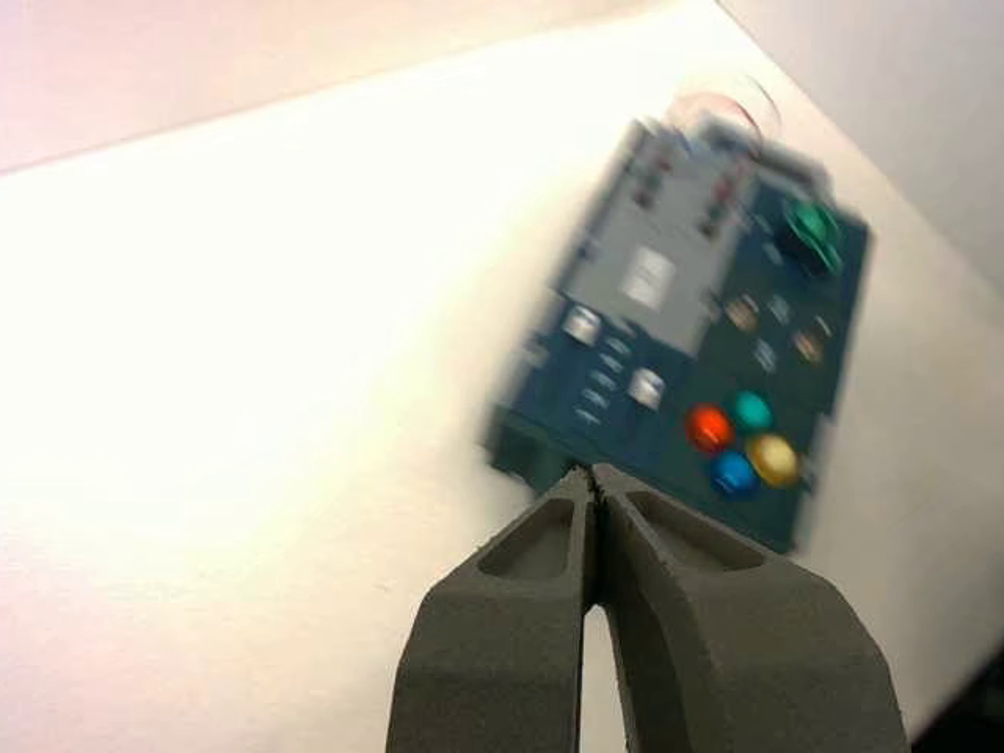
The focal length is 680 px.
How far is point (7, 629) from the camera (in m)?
0.41
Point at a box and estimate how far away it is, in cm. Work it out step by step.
Location: (667, 316)
Edge pixels: (556, 282), (844, 360)
Size in pixels = sqrt((844 - 556)^2 + (360 - 282)^2) = 298 px
Real size ≈ 22.7 cm
Distance from the camera = focal length * real size / size in pixels = 680 * 22.7 / 298 = 51.8 cm
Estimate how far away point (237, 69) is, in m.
0.57
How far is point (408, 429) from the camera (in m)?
0.51
